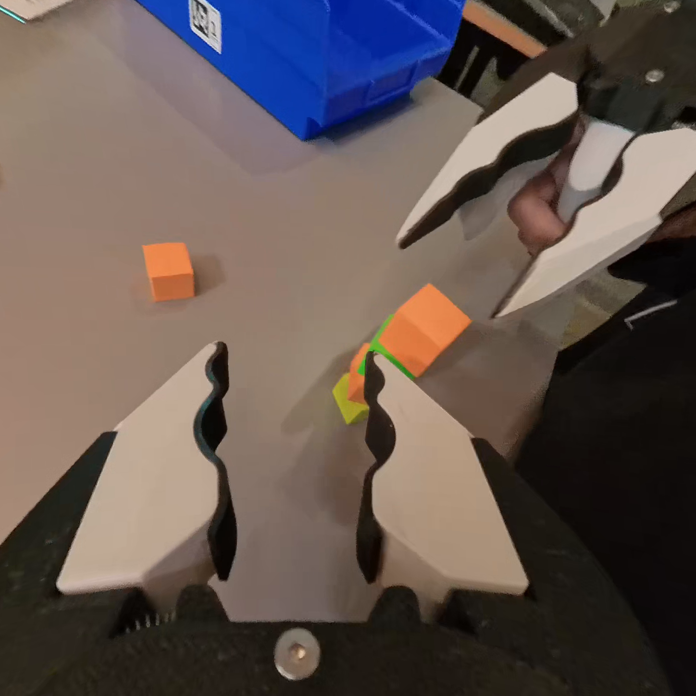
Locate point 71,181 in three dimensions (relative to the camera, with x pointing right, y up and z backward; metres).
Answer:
(-0.201, 0.118, -0.273)

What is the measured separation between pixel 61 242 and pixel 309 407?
0.198 metres

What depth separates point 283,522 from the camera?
203mm

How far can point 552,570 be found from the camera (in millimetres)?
65

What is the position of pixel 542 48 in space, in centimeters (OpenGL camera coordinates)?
(57.0, 88.6, -136.4)

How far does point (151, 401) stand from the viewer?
3.79 inches

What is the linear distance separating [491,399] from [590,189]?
5.57 inches

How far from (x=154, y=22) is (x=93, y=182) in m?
0.234

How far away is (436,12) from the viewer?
44.1cm

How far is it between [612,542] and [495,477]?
0.514ft

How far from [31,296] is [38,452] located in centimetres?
10.0

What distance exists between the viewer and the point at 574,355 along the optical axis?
0.393 meters

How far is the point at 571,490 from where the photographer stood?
225 mm

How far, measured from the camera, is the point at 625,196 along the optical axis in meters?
0.169

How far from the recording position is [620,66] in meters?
0.193

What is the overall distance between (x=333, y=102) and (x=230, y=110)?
0.100 metres

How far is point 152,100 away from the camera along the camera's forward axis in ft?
1.127

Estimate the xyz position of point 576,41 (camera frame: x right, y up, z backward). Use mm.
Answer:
(101, 137, -208)
